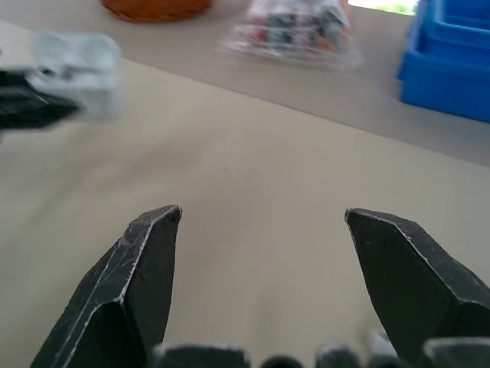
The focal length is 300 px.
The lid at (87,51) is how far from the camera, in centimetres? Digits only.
19.1

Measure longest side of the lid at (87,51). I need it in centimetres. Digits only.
5.3

